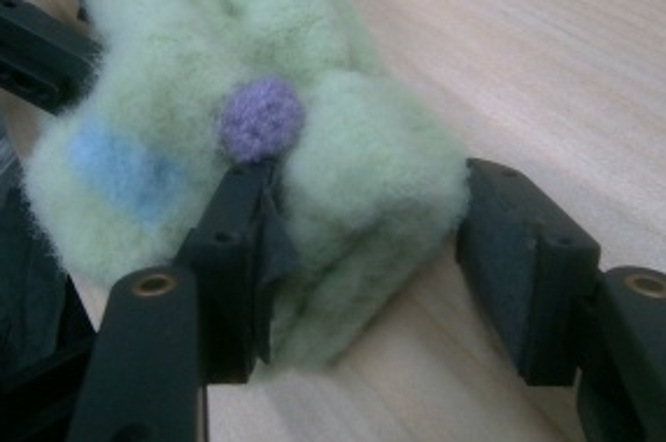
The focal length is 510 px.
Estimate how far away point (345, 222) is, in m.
0.084
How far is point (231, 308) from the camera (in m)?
0.068
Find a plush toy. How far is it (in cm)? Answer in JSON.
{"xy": [243, 80], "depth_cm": 9.2}
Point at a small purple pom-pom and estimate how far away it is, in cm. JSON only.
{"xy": [259, 124], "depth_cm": 8.8}
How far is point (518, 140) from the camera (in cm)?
11.6
